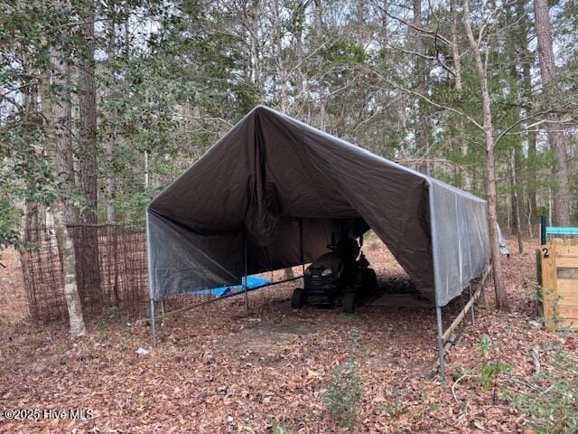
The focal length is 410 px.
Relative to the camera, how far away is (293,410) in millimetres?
3270

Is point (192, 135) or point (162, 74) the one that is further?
point (192, 135)

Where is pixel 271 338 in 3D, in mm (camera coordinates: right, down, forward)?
(-230, 1588, 5367)

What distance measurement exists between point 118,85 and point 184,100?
2.72 feet

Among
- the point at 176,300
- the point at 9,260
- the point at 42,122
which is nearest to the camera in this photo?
the point at 42,122

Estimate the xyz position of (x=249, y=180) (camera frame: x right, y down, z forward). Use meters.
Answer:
(-0.51, -0.47, 5.33)

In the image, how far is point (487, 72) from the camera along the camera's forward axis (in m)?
6.50

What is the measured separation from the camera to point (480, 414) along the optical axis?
298 centimetres

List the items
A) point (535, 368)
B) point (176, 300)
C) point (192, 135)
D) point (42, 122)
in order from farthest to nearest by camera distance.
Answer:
point (192, 135)
point (176, 300)
point (42, 122)
point (535, 368)

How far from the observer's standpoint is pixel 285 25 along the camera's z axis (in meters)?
8.69

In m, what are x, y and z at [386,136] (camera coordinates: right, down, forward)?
(3.10, -2.55, 12.97)

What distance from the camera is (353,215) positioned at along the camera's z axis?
7414 millimetres

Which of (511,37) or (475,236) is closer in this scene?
(475,236)

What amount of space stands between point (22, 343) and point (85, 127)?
3586 millimetres

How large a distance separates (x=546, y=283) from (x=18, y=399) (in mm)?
5861

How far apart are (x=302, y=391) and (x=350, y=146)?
7.65ft

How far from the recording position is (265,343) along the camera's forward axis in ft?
17.0

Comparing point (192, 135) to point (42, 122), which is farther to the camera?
point (192, 135)

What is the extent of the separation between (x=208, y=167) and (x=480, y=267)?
4.69 m

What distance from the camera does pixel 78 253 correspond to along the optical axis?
19.9 ft

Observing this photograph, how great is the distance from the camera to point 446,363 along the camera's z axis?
3957 mm

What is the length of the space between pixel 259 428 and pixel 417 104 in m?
8.33

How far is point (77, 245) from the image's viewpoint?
19.8 ft
